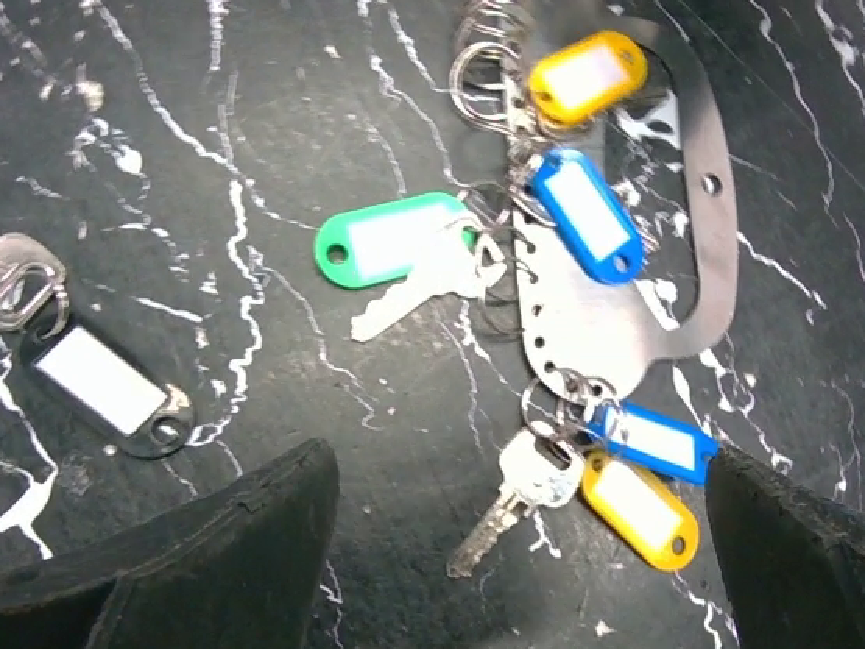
<question>What's the z-distance of the blue tag at column 594, row 223 from the camera? [centimetres] Just the number.</question>
<answer>21.8</answer>
<question>How much length does the blue tag at column 594, row 223 have? [centimetres] Just the number.</question>
<answer>4.9</answer>
<question>Does the blue tag at column 594, row 223 measure wider than 1cm across? Yes or no?</question>
<answer>Yes</answer>
<question>What does the yellow tag at column 631, row 500 measure across? [centimetres] Just the number.</question>
<answer>2.2</answer>
<question>How far are the blue tag at column 594, row 223 and the yellow tag at column 631, row 500 from each other? [centimetres] Just the number.</question>
<answer>8.9</answer>
<question>Measure longest side of the yellow tag at column 631, row 500. [centimetres] Just the number.</question>
<answer>4.8</answer>
